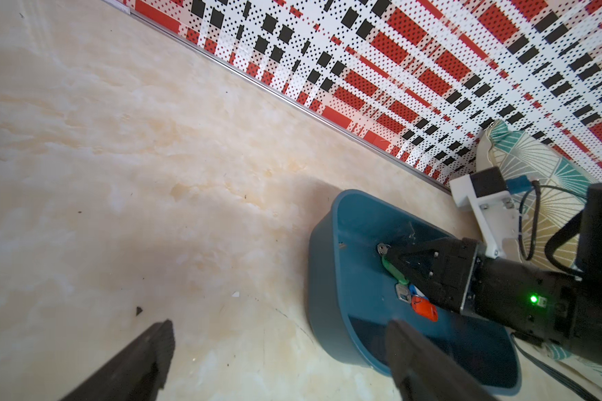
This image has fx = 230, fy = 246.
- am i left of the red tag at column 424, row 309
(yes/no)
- yes
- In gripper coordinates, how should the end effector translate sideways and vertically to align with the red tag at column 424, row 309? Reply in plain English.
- In the end effector's frame, pointing the fingers straight at the red tag at column 424, row 309 calls for a shift of 7.7in right and 6.7in down.
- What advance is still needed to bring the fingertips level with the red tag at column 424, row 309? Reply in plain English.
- Measured along the approach axis, the fingertips are short of the red tag at column 424, row 309 by 6.0in.
